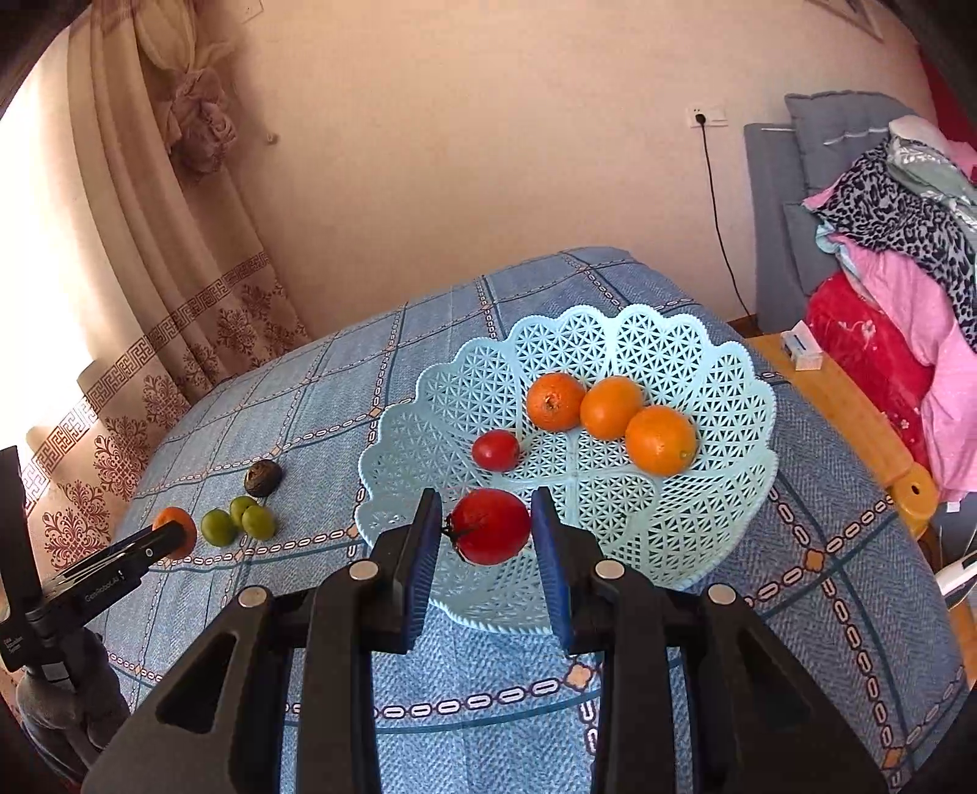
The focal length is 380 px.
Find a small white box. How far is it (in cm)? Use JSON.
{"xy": [799, 342], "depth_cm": 73.4}
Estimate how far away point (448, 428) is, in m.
0.25
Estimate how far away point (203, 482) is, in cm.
34.6
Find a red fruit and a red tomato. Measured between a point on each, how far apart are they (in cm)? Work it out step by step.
Red fruit: at (490, 522), depth ≈ 11.2 cm
Red tomato: at (496, 447), depth ≈ 22.3 cm
Offset in the image plane ≈ 1.1 cm
Depth offset = 22.3 - 11.2 = 11.1 cm
Total distance = √(offset in the image plane² + depth offset²) = √(1.1² + 11.1²) = 11.2 cm
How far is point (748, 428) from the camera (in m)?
0.14
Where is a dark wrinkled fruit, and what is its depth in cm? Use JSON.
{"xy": [262, 478], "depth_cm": 29.7}
